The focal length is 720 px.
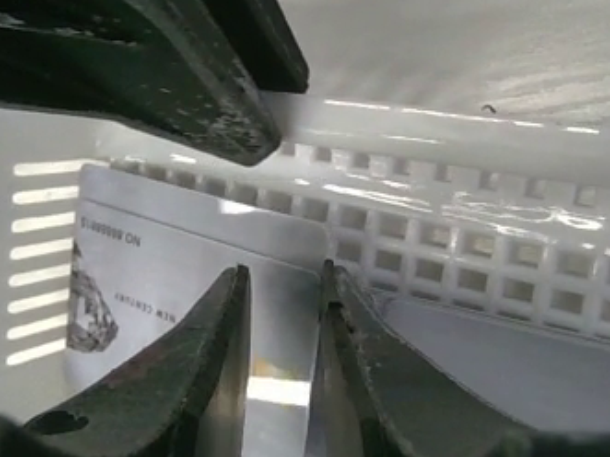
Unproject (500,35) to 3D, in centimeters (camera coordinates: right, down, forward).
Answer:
(4.1, -4.0, 14.8)

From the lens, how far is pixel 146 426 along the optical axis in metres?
0.074

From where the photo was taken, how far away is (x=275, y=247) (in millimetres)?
168

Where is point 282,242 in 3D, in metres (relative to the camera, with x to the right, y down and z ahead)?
(-0.005, 0.003, 0.167)

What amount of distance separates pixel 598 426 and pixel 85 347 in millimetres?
130

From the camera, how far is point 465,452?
0.065 meters

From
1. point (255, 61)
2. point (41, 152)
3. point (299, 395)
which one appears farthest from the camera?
point (41, 152)

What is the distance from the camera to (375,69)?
162 mm

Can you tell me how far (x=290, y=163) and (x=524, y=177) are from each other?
0.171 ft

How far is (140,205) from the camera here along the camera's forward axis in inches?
7.32

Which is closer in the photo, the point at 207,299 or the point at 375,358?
the point at 375,358

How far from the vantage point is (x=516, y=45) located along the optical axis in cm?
14.7

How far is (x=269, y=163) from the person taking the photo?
0.549ft

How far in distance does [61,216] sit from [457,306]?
110mm

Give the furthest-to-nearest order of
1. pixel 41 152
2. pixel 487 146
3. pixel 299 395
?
pixel 41 152 > pixel 299 395 > pixel 487 146

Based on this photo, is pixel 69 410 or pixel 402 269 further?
pixel 402 269

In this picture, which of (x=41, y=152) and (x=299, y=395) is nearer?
(x=299, y=395)

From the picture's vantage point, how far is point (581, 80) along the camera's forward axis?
14.1 centimetres

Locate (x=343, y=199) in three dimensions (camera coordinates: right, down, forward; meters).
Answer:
(0.009, -0.006, 0.160)

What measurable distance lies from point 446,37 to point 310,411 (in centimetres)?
8.9

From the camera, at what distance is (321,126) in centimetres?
15.9

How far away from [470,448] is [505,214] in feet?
0.277

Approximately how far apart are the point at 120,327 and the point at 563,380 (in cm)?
11.1
